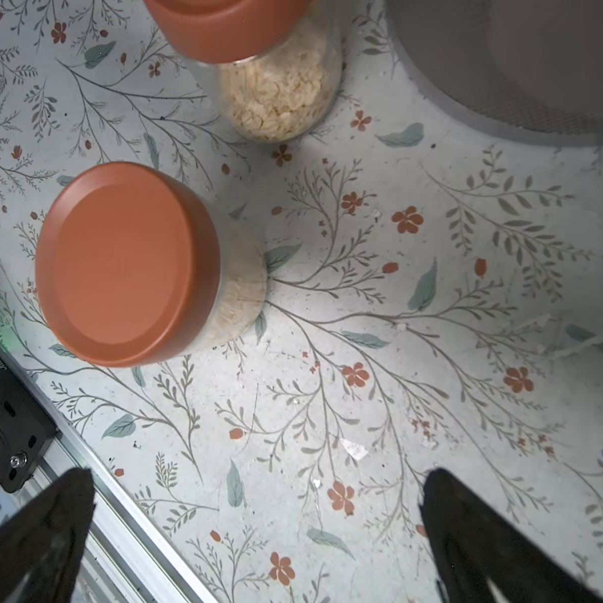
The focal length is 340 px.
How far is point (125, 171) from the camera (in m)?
0.136
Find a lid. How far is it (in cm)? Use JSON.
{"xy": [126, 258], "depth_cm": 13.5}
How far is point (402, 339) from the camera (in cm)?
20.8
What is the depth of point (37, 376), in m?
0.289
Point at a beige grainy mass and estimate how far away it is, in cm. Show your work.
Pixel: (277, 91)
Endpoints: (228, 119), (339, 54)
Size in pixels = √((339 - 228)² + (119 - 54)²) = 129 px
True size ≈ 7.2 cm
Distance = focal length × true size / size in pixels = 340 × 7.2 / 129 = 19.0 cm
